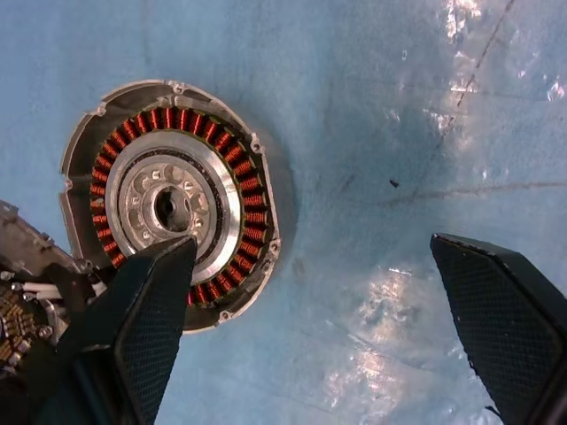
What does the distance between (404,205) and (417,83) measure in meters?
0.045

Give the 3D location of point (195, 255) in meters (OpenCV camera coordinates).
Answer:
(-0.028, 0.012, 0.109)

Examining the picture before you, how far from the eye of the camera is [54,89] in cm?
17.3

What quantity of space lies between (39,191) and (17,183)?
0.055ft

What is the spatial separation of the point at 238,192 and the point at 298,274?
0.163ft

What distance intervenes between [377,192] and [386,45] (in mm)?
54

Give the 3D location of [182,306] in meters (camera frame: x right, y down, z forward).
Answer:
(-0.028, 0.025, 0.095)

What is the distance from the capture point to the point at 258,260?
12.7 centimetres

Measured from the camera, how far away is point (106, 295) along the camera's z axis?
69 millimetres

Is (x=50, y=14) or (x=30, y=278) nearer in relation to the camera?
(x=30, y=278)

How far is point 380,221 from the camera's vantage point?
13.6 cm

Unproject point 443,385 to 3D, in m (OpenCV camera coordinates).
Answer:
(0.065, 0.069, 0.140)

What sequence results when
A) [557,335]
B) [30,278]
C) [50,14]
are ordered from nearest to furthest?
[557,335], [30,278], [50,14]

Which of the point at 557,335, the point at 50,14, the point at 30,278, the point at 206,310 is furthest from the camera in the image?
the point at 50,14

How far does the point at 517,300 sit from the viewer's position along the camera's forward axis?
2.65 inches

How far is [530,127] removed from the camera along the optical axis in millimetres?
115

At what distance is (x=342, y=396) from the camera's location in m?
0.156

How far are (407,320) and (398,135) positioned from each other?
0.074 meters

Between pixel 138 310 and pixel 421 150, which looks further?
pixel 421 150

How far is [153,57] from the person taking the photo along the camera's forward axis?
0.153 meters

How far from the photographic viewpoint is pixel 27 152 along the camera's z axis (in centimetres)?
18.8

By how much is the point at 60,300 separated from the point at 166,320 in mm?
63

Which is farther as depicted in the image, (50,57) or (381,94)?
(50,57)
